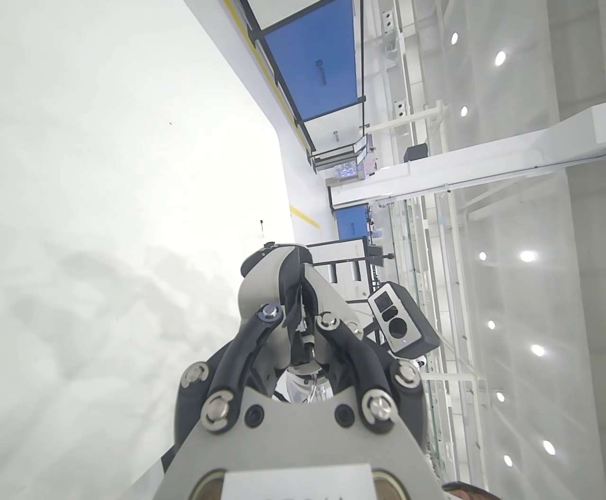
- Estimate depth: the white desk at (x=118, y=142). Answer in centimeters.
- Roughly 21.1 centimeters.
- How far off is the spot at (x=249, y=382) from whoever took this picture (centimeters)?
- The camera is 7.3 centimeters from the spot at (x=249, y=382).
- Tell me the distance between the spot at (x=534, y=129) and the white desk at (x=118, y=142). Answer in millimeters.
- 3561 millimeters or so.
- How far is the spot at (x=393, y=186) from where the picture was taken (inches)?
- Maybe 120.5 inches.
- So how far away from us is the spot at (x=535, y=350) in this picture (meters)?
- About 2.591 meters.
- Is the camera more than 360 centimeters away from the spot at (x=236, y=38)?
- No.
